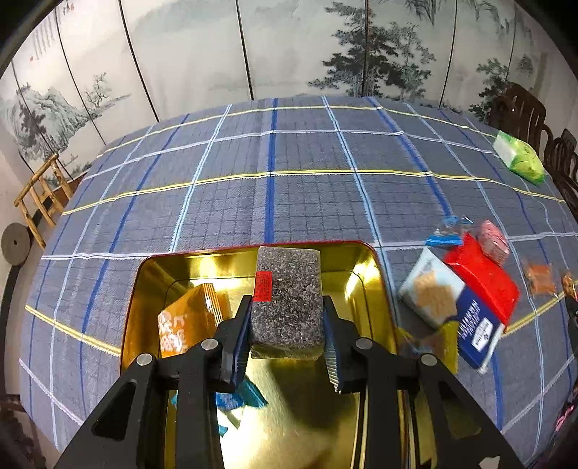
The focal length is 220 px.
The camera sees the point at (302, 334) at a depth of 0.09 meters.
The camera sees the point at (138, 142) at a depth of 0.38 meters.
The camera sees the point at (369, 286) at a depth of 0.15 meters.
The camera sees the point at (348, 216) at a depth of 0.22 meters.
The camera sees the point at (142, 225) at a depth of 0.24 meters.
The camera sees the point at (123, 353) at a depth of 0.11 meters.
